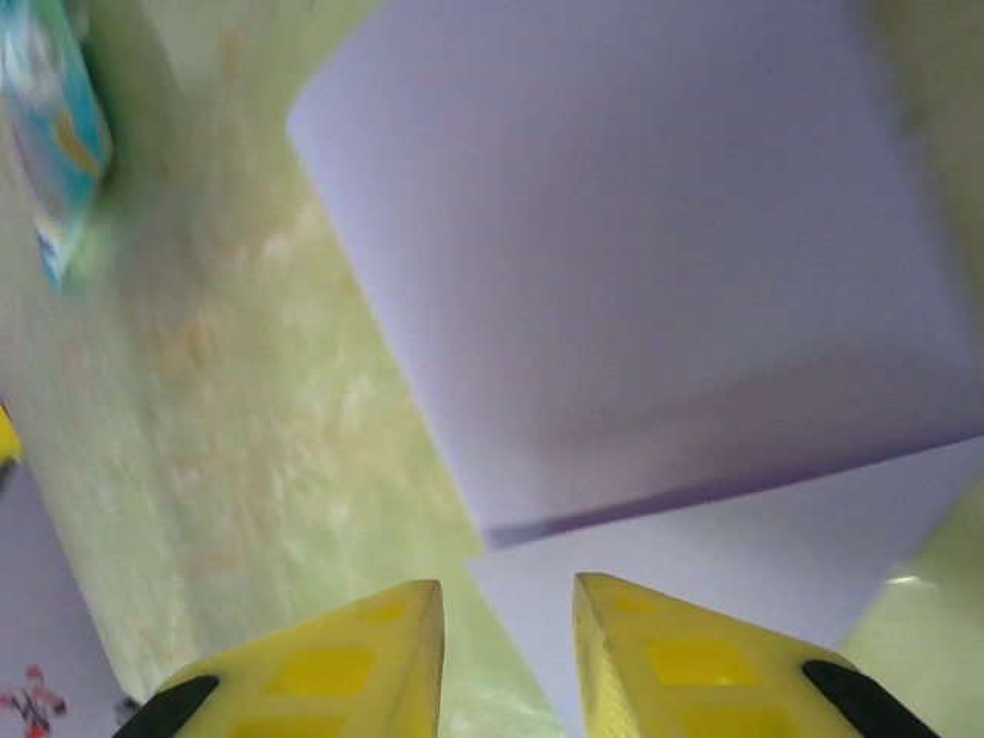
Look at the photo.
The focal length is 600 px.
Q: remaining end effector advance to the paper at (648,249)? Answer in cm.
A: 3.7cm
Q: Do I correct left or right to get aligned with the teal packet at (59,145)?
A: left
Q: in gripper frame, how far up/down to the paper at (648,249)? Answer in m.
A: up 0.047m
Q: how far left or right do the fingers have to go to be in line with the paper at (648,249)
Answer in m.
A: right 0.025m
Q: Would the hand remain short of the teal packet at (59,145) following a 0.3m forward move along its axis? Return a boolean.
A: false
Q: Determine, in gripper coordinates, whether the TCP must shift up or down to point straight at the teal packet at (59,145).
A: up
